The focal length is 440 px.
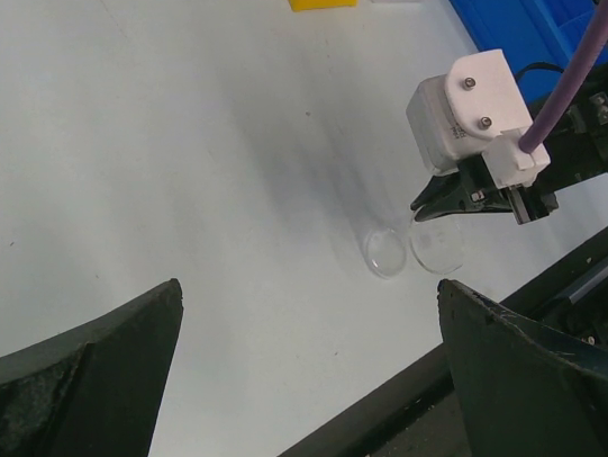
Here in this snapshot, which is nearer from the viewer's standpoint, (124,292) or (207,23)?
(124,292)

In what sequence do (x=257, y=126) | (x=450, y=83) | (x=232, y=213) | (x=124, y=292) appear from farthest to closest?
(x=257, y=126) > (x=232, y=213) > (x=124, y=292) > (x=450, y=83)

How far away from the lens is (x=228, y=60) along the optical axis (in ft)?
1.269

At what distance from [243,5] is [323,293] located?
27.2 cm

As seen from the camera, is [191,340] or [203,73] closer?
[191,340]

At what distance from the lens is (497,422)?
9.8cm

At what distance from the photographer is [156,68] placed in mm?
358

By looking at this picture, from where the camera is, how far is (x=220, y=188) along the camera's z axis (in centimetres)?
35.5

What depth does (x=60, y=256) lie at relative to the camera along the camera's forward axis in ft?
0.970

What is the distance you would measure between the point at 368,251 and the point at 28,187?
268 mm

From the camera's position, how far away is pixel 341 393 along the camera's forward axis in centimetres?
35.5

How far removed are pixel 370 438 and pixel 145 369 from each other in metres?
0.292

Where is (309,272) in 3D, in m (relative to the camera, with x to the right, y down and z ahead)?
(0.005, 0.037, 0.370)

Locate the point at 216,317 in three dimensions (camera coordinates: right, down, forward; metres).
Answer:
(-0.066, 0.067, 0.329)

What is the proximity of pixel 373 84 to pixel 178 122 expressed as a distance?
206 millimetres

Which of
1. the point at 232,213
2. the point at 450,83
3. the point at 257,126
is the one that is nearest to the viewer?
the point at 450,83

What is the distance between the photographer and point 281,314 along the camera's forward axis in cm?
35.1

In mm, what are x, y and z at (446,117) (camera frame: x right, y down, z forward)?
(66, -51, 202)

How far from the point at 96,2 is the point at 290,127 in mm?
181

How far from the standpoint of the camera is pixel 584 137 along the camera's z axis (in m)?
0.241

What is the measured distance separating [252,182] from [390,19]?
26.3 cm

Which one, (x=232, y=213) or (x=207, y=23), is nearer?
(x=232, y=213)

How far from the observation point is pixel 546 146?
248mm
